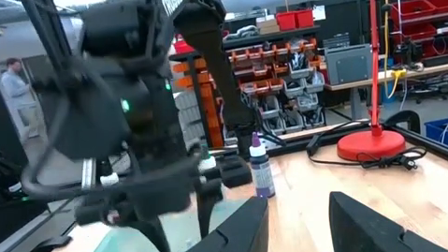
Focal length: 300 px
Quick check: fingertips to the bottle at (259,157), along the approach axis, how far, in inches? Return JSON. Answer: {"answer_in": 15.1}
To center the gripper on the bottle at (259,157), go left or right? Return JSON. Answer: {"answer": "left"}
